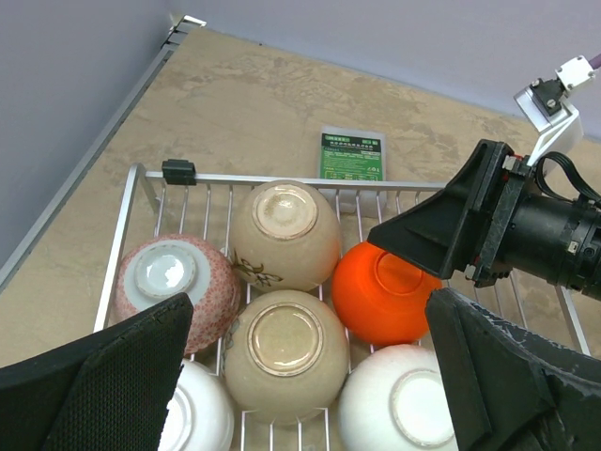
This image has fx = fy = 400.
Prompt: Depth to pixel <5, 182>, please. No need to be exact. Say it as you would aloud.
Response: Forty-six centimetres.

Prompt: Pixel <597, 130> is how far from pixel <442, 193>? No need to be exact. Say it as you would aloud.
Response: Fifty-one centimetres.

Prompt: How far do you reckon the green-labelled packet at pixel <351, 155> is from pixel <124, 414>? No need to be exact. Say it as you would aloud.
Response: Forty-two centimetres.

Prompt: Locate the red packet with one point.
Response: Not in view.

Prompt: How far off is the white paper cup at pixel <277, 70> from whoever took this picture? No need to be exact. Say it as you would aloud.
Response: White paper cup not visible.

